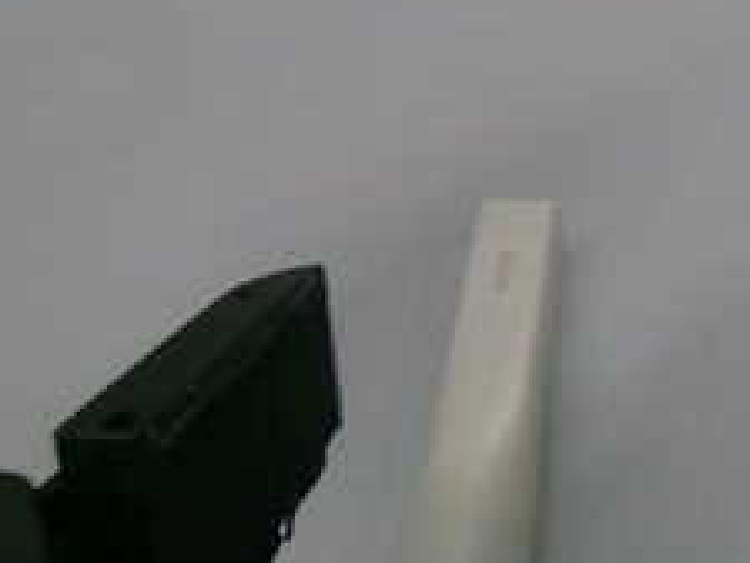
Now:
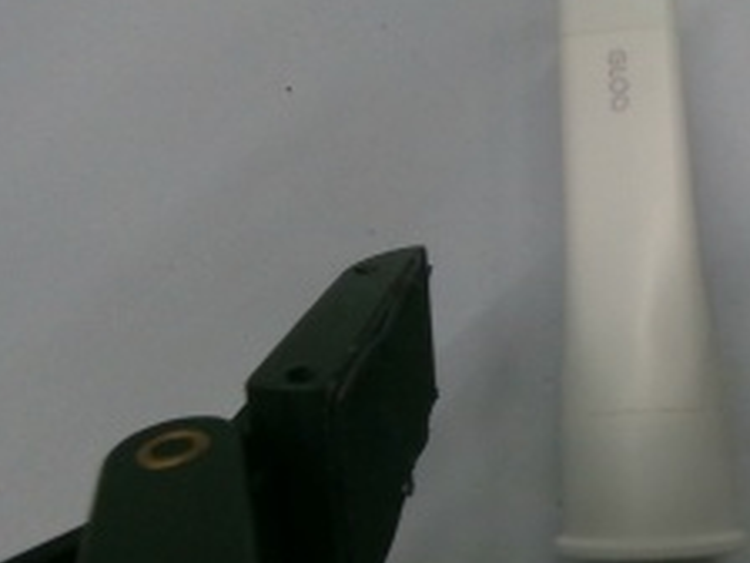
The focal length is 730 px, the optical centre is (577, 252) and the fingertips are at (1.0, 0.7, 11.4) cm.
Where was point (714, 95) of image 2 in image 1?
[587, 296]
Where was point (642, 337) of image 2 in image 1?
[486, 448]
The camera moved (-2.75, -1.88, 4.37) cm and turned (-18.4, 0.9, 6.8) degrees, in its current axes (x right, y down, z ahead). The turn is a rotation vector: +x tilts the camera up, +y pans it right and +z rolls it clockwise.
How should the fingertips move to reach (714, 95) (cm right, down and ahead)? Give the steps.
Match in image 1: (587, 296)
Lens distortion: small
Corrected for the turn = (587, 296) rotated by (18.4, -0.9, -6.8) degrees = (567, 57)
Parallax in x = 567 - 714 = -147 px
Pixels from centre = 567 - 577 = -10 px
Depth = (focal length * move right - pixels from centre * move ahead) / parallax = (730 * (-2.75) - (-10) * 4.37) / (-147) = (-2007.5 - (-43.7)) / (-147) = -1963.8 / (-147) = 13.4 cm
Right of the camera = (x - centre x) * depth / focal length = (714 - 577) * 13.4 / 730 = 2.5 cm
Down from the camera = (y - centre y) * depth / focal length = (95 - 252) * 13.4 / 730 = -2.9 cm
From the fingertips = (right, down, depth) - fingertips = (2.5, -2.9, 13.4) - (1.0, 0.7, 11.4) = (1.5, -3.6, 2.0) cm
Is that point where the fingertips would close? no
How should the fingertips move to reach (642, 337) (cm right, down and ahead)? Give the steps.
Match in image 1: (486, 448)
Lens distortion: small
Corrected for the turn = (486, 448) rotated by (18.4, -0.9, -6.8) degrees = (487, 219)
Parallax in x = 487 - 642 = -155 px
Pixels from centre = 487 - 577 = -90 px
Depth = (focal length * move right - pixels from centre * move ahead) / parallax = (730 * (-2.75) - (-90) * 4.37) / (-155) = (-2007.5 - (-393.3)) / (-155) = -1614.2 / (-155) = 10.4 cm
Right of the camera = (x - centre x) * depth / focal length = (642 - 577) * 10.4 / 730 = 0.9 cm
Down from the camera = (y - centre y) * depth / focal length = (337 - 252) * 10.4 / 730 = 1.2 cm
From the fingertips = (right, down, depth) - fingertips = (0.9, 1.2, 10.4) - (1.0, 0.7, 11.4) = (-0.1, 0.5, -1.0) cm
Is that point where the fingertips would close? yes
